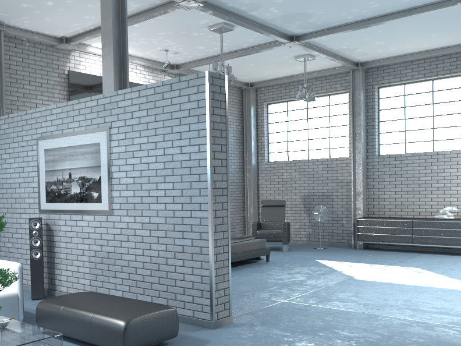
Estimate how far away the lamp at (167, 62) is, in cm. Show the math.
Edge pixels: (167, 49), (166, 70)
True size ≈ 39.3 cm
Apparent size = √((167 - 166)² + (70 - 49)²) = 21 px
Focal length ≈ 520 px
Distance from the camera = focal length · true size / apparent size = 520 · 39.3 / 21 = 973.1 cm
